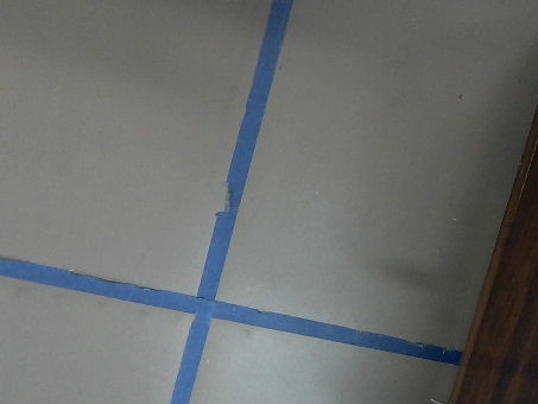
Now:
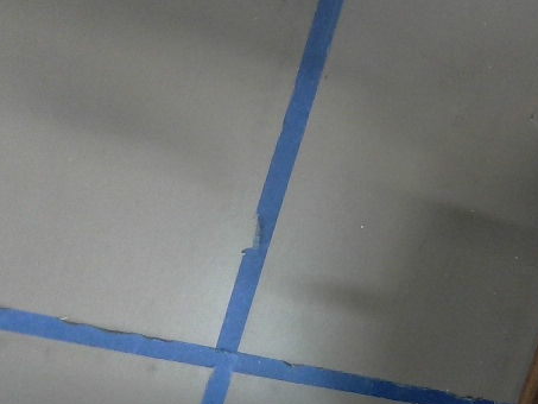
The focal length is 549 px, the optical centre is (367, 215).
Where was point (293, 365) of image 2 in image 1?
[264, 312]
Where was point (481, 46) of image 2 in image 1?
[411, 39]
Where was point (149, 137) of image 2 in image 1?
[136, 120]
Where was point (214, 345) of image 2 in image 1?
[195, 294]
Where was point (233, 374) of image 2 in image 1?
[212, 320]
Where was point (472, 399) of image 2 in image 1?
[423, 346]
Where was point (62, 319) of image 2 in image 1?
[69, 271]
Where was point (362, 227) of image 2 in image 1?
[317, 193]
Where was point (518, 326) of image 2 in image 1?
[461, 280]
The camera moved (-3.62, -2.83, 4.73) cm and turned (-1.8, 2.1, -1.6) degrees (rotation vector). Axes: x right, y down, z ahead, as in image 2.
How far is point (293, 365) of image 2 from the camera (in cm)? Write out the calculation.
Same point in image 1: (264, 312)
Lens distortion: small
Corrected for the turn = (264, 312) rotated by (1.8, -2.1, 1.6) degrees = (241, 292)
Shift in y = 292 - 365 = -73 px
Pixels from centre = 292 - 215 = 77 px
Depth = (focal length * move down - pixels from centre * move ahead) / shift = (549 * (-2.83) - 77 * 4.73) / (-73) = (-1553.67 - 364.21) / (-73) = -1917.88 / (-73) = 26.3 cm
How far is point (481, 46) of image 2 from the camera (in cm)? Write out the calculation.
Same point in image 1: (411, 39)
Lens distortion: small
Corrected for the turn = (411, 39) rotated by (1.8, -2.1, 1.6) degrees = (396, 21)
Shift in x = 396 - 481 = -85 px
Pixels from centre = 396 - 367 = 29 px
Depth = (focal length * move right - pixels from centre * move ahead) / shift = (549 * (-3.62) - 29 * 4.73) / (-85) = (-1987.38 - 137.17) / (-85) = -2124.55 / (-85) = 25.0 cm
